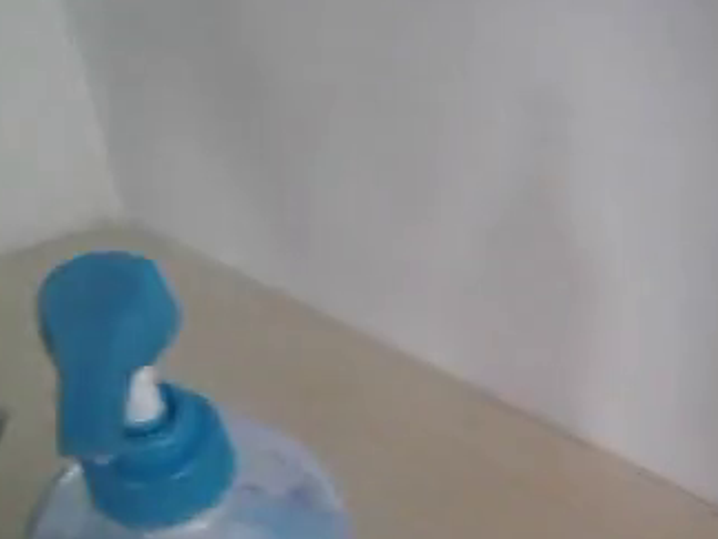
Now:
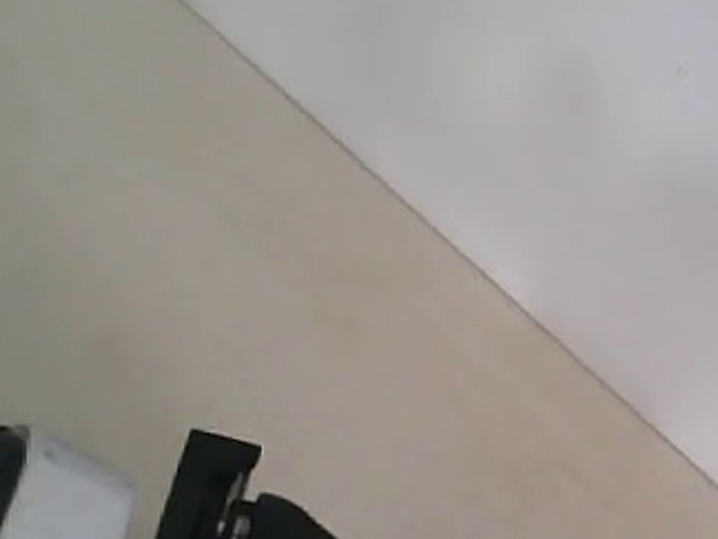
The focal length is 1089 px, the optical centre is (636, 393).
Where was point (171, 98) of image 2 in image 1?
hidden
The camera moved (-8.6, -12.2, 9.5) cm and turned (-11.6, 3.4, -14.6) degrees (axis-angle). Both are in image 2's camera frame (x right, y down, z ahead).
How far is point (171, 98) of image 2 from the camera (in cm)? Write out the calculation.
In image 1: hidden, so can't triangulate
Depth: about 67.2 cm
